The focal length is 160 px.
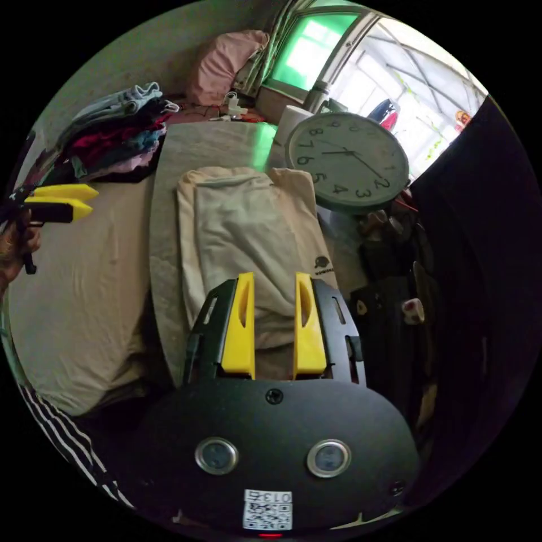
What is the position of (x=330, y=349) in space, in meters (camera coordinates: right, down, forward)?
(0.026, 0.033, 0.064)

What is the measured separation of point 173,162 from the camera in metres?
0.175

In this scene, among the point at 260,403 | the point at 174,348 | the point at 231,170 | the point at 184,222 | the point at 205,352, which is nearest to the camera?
the point at 260,403

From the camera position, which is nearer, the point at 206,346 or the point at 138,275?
the point at 206,346

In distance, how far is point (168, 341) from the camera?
11.5 cm

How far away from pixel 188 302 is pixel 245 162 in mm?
231

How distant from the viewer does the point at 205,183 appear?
169mm

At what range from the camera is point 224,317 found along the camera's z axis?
0.078 m

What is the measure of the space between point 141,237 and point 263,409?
203mm

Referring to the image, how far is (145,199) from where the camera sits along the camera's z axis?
15.8 centimetres

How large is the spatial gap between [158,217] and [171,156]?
0.127 metres

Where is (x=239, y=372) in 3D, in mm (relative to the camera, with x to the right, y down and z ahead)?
(-14, 41, 58)

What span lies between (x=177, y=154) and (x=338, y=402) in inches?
12.79

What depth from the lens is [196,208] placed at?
0.158 metres

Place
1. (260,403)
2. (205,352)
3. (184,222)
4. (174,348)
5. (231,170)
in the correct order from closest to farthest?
(260,403) → (205,352) → (174,348) → (184,222) → (231,170)

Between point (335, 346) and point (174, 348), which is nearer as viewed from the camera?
point (335, 346)

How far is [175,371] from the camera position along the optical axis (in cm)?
10.7

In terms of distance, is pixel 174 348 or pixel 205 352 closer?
pixel 205 352

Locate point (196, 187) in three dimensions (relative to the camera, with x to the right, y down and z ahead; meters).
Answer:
(-0.095, -0.110, 0.168)

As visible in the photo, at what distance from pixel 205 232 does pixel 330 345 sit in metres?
0.149

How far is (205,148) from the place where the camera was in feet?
0.668

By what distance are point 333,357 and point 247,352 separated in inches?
1.49

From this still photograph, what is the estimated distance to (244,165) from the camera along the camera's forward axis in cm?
21.5
